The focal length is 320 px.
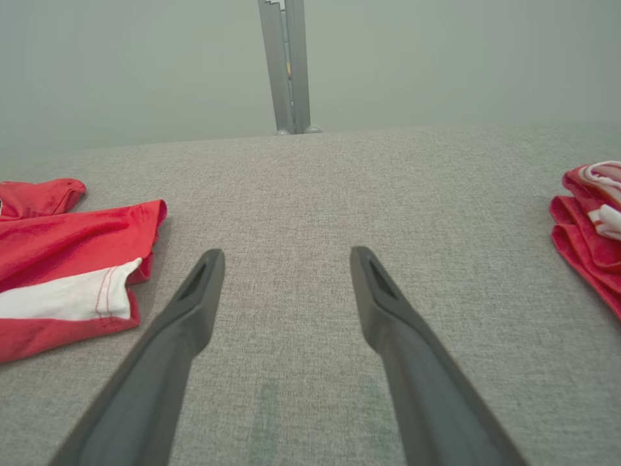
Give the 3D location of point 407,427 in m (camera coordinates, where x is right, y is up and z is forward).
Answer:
(0.020, -0.039, 0.067)

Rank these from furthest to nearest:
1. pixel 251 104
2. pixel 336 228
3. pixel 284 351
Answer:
pixel 251 104 > pixel 336 228 > pixel 284 351

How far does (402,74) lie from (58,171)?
1.916 ft

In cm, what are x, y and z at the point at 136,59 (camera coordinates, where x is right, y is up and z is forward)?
(-34.3, 34.5, 59.2)

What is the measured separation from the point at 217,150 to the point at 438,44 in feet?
1.516

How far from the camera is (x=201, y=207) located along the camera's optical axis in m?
0.259

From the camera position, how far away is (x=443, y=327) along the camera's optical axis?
6.76 inches

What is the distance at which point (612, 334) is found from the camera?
6.55 inches

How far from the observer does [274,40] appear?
577mm

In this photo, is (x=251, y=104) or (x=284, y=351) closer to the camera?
(x=284, y=351)

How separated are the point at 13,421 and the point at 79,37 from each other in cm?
70.5

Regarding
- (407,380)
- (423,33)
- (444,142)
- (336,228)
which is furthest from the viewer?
(423,33)

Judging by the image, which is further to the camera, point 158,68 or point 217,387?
point 158,68

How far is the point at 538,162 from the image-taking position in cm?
28.8

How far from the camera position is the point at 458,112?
655 millimetres

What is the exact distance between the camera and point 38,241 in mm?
199

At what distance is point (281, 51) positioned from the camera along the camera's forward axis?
0.589 metres

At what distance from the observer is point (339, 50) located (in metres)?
0.590

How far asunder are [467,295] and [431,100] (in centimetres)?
56.3

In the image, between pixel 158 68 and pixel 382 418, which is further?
pixel 158 68

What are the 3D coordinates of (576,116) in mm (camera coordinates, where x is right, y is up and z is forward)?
(511, 224, 650)

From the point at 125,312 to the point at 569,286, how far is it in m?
0.246

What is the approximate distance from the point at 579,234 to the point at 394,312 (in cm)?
18.4
